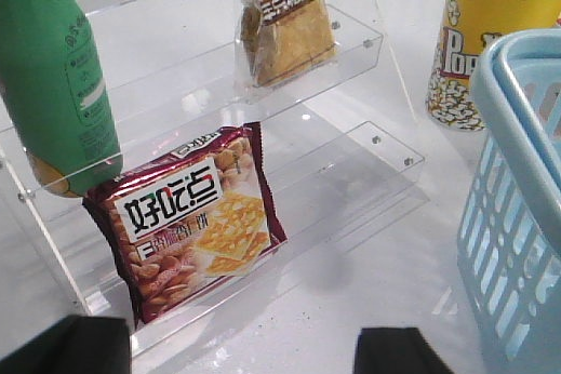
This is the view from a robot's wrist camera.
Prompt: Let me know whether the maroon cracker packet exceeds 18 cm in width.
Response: no

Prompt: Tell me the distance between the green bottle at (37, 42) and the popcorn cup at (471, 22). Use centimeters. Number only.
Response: 40.0

